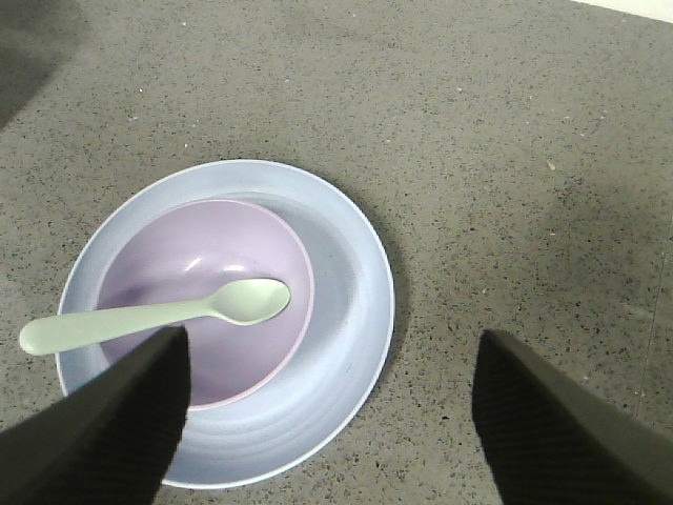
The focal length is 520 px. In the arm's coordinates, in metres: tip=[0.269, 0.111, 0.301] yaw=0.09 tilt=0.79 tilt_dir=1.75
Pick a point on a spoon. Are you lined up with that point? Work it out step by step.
Spoon: at (246, 302)
Where the gripper would land if it went straight down: (361, 430)
Gap right in the image ≈ -0.075 m
Gap up in the image ≈ 0.078 m
Image right, in the arm's axes = (cos(yaw), sin(yaw)) = (cos(0.09), sin(0.09)) = (0.996, 0.090)
Image up, in the arm's axes = (-sin(yaw), cos(yaw)) = (-0.090, 0.996)
Move = gap right × image right + gap up × image up = -0.075 × (0.996, 0.090) + 0.078 × (-0.090, 0.996) = (-0.082, 0.071) m
New position = tip + move = (0.269, 0.111) + (-0.082, 0.071) = (0.187, 0.182) m
Distance to move = √((-0.082)² + 0.071²) = 0.108 m
Lined up (within 0.02 m)? 0.108 ≥ 0.02, so no
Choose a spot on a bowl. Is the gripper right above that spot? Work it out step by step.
Bowl: at (204, 244)
Where the gripper would land if it went straight down: (361, 430)
Gap right in the image ≈ -0.109 m
Gap up in the image ≈ 0.121 m
Image right, in the arm's axes = (cos(yaw), sin(yaw)) = (cos(0.09), sin(0.09)) = (0.996, 0.090)
Image up, in the arm's axes = (-sin(yaw), cos(yaw)) = (-0.090, 0.996)
Move = gap right × image right + gap up × image up = -0.109 × (0.996, 0.090) + 0.121 × (-0.090, 0.996) = (-0.119, 0.111) m
New position = tip + move = (0.269, 0.111) + (-0.119, 0.111) = (0.150, 0.222) m
Distance to move = √((-0.119)² + 0.111²) = 0.163 m
Lined up (within 0.02 m)? 0.163 ≥ 0.02, so no
